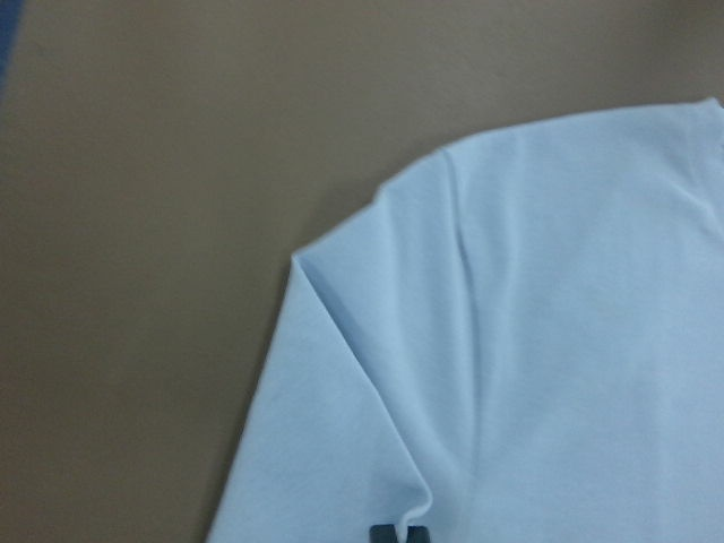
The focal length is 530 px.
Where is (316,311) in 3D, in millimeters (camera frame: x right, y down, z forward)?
(-16, 12, 177)

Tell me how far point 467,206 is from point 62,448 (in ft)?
0.511

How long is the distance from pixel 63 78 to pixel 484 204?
151mm

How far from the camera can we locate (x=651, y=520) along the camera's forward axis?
201 mm

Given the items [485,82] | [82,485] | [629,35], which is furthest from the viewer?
[629,35]

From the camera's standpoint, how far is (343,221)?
0.610 ft

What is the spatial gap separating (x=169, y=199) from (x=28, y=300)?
0.050 metres

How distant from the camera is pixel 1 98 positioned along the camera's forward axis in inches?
6.34

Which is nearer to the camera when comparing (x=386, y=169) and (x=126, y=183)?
(x=126, y=183)

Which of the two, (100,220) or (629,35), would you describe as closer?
(100,220)

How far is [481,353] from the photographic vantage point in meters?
0.192

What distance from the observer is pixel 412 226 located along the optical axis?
0.192 metres

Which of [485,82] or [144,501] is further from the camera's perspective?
[485,82]

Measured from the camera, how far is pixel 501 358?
194 mm

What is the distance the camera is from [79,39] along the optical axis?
17.1 cm

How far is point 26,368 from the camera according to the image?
0.496 ft

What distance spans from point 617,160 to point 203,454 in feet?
0.653

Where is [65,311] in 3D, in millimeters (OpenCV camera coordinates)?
(-89, 11, 157)

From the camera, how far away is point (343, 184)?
0.618ft

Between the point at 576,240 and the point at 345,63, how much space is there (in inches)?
4.50

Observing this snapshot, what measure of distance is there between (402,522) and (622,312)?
12.0 cm

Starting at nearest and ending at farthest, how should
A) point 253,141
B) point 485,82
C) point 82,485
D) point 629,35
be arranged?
point 82,485 → point 253,141 → point 485,82 → point 629,35

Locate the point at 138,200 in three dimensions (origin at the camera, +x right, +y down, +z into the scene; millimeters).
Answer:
(-71, -24, 168)
